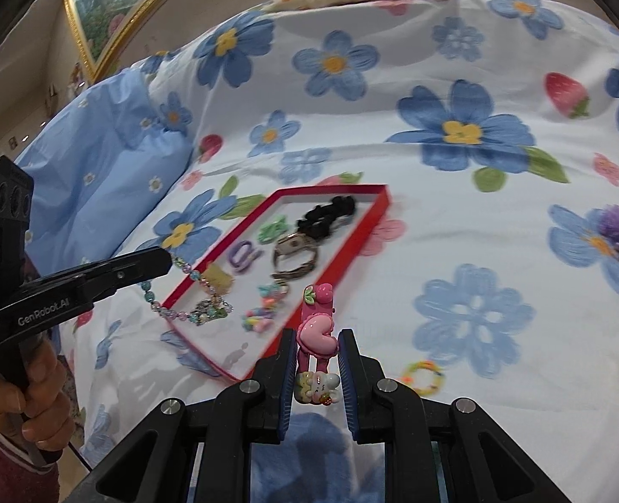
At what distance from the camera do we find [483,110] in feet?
1.232

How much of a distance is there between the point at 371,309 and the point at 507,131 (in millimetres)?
427

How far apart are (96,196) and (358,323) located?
825 millimetres

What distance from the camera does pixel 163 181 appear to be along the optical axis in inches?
27.08

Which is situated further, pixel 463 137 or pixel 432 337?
pixel 463 137

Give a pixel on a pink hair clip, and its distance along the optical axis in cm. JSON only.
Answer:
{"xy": [317, 330], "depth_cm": 11.6}

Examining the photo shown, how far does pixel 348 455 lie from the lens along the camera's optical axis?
0.124m

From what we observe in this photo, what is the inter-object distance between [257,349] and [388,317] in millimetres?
126

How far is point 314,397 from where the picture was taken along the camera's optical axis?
0.100 m

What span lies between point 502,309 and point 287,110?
0.586 meters

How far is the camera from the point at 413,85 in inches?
16.64

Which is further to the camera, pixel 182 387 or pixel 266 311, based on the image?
pixel 266 311

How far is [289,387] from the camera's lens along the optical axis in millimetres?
84

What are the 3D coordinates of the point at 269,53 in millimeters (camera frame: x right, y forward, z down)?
(-94, 477, -461)

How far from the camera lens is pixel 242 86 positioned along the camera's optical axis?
0.556m

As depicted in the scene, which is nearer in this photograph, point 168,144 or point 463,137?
point 463,137

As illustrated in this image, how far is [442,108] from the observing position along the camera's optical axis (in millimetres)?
418

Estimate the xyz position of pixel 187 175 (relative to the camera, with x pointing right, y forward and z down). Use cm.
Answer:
(-36.8, 70.9, -23.3)
